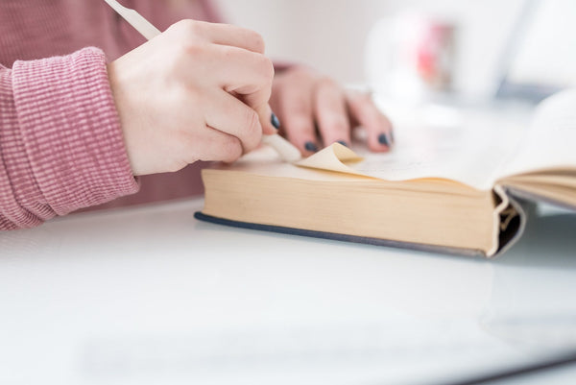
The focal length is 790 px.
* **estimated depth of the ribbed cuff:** 0.465 m
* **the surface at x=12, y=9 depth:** 0.602 m
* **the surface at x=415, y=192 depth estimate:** 0.462 m
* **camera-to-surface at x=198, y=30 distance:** 0.475 m
